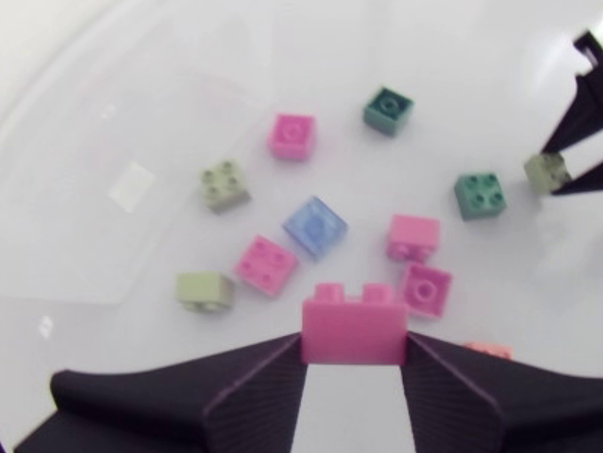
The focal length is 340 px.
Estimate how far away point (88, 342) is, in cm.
21.7
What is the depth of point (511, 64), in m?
0.316
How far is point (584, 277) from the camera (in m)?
0.246
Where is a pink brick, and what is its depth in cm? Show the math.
Position in the image: (354, 323)
Edge pixels: (301, 323), (406, 323)
Span in pixels = 406 - 301 = 105 px
True span: about 3.1 cm
Depth = focal length * true span / span in pixels = 340 * 3.1 / 105 = 10.0 cm
